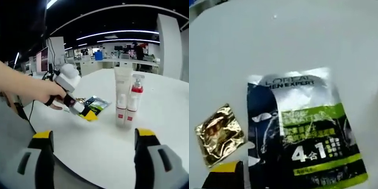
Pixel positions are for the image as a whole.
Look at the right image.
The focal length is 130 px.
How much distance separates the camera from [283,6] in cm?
41.0

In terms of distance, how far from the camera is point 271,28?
29.3 cm

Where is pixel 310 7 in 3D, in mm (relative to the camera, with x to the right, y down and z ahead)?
(76, -302, 390)

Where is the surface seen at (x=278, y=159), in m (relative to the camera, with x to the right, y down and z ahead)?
(-0.008, 0.064, 0.124)

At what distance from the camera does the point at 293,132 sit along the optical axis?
0.455ft

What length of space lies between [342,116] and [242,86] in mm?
141

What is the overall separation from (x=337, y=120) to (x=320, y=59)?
0.111 metres

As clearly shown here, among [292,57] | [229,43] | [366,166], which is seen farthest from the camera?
[229,43]

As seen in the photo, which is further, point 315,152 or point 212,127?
point 212,127

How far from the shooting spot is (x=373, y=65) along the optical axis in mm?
196

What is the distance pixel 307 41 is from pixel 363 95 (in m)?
0.150

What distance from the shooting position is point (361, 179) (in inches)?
3.89

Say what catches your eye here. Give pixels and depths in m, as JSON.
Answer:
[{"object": "flat sachet", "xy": [299, 132], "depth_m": 0.138}]

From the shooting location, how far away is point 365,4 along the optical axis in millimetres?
503

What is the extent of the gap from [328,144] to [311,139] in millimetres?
19

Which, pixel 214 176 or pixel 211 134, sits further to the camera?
pixel 211 134

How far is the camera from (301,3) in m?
0.431

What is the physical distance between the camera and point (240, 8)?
46.6 cm
